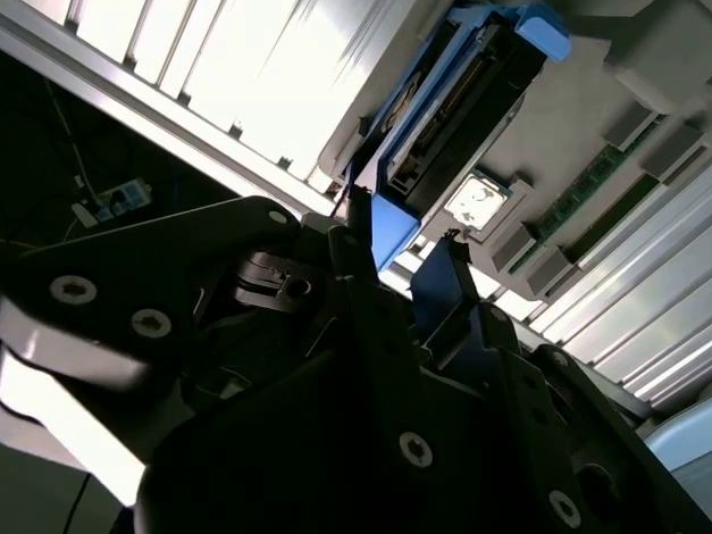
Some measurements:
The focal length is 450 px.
- the disk near column 446, row 117 depth estimate: 0.153m
- nearer the camera, the spot at pixel column 187, row 136 or the spot at pixel column 10, row 484: the spot at pixel column 187, row 136
- measured depth of the spot at pixel column 585, row 122: 0.292m
